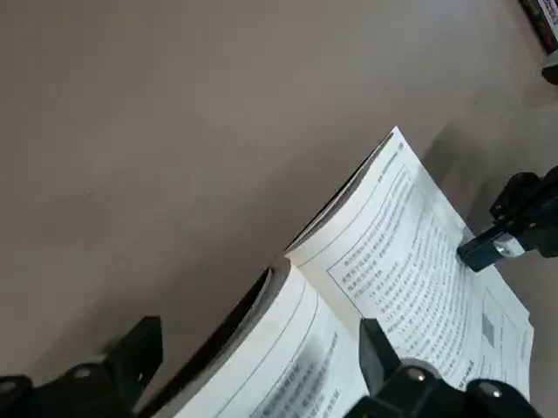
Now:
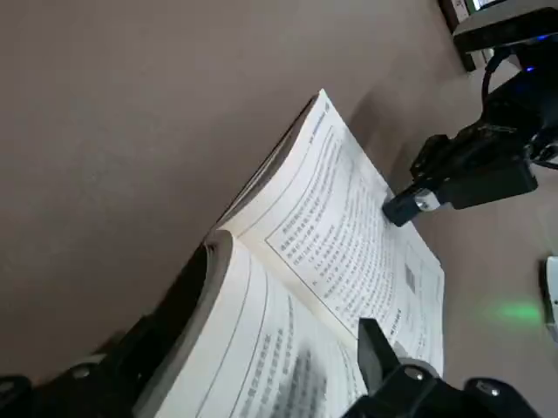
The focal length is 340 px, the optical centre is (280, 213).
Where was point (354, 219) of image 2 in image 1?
[422, 258]
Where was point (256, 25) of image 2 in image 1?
[333, 70]
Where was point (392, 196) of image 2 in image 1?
[471, 238]
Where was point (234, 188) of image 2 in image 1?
[301, 220]
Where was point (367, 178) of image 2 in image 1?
[441, 217]
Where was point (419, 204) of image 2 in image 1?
[500, 249]
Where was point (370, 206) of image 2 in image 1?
[442, 247]
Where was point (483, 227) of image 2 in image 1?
out of view
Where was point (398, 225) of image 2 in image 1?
[475, 271]
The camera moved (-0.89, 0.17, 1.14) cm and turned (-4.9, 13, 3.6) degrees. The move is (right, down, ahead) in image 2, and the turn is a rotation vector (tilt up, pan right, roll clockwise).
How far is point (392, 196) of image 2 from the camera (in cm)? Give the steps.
In image 1: (471, 238)
Lens distortion: small
With the camera's turn undone = (471, 238) rotated by (4.9, -13, -3.6) degrees = (380, 199)
Shift in x = 380 - 392 = -12 px
Pixels from centre = 380 - 280 = 100 px
Depth = (focal length * move right - pixels from centre * move ahead) / shift = (340 * (-0.89) - 100 * 1.14) / (-12) = (-302.6 - 114) / (-12) = -416.6 / (-12) = 34.7 cm
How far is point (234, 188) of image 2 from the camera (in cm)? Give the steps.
In image 1: (301, 220)
Lens distortion: small
With the camera's turn undone = (301, 220) rotated by (4.9, -13, -3.6) degrees = (223, 192)
Shift in x = 223 - 234 = -11 px
Pixels from centre = 223 - 280 = -57 px
Depth = (focal length * move right - pixels from centre * move ahead) / shift = (340 * (-0.89) - (-57) * 1.14) / (-11) = (-302.6 - (-64.98)) / (-11) = -237.62 / (-11) = 21.6 cm
